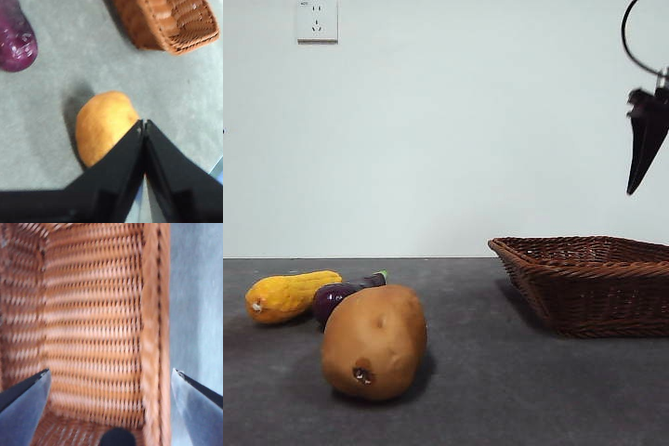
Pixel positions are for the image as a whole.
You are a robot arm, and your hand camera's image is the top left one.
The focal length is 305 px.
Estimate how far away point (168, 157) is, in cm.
9.5
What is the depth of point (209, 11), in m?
0.473
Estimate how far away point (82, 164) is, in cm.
27.9
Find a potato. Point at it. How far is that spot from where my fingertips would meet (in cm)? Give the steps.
Where the fingertips would meet: pixel (143, 130), depth ≈ 13.3 cm
Potato: pixel (102, 122), depth ≈ 25.7 cm
Ahead = object depth - fingertip depth = 25.7 - 13.3 = 12.4 cm
Right of the fingertips ≈ -3.5 cm
Down from the fingertips ≈ 1.8 cm
Distance = sqrt(ahead^2 + right^2 + down^2) = sqrt(12.4^2 + (-3.5)^2 + 1.8^2) = 13.0 cm
